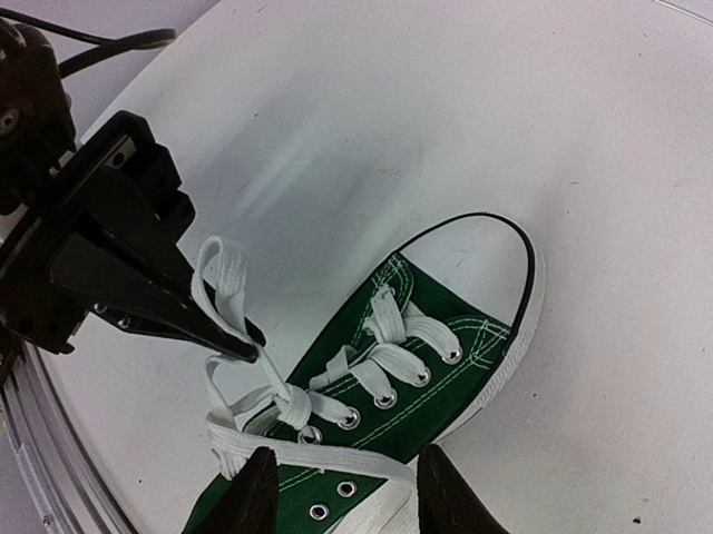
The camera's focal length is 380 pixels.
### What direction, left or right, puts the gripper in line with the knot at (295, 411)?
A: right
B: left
B: left

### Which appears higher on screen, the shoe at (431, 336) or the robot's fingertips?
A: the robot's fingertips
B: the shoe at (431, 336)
B: the shoe at (431, 336)

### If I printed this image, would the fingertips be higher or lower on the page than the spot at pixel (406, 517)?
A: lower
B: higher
B: higher

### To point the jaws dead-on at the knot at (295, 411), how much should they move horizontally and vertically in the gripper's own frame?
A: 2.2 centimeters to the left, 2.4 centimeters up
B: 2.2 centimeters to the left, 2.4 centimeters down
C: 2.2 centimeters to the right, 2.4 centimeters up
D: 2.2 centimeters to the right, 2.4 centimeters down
B: 2.2 centimeters to the left, 2.4 centimeters down

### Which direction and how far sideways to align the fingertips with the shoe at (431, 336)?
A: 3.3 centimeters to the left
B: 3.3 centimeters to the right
B: 3.3 centimeters to the right

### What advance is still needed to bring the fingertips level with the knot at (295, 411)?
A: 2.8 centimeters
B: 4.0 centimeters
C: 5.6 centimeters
B: 4.0 centimeters

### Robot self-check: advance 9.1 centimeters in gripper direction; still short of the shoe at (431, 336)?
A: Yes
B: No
B: No

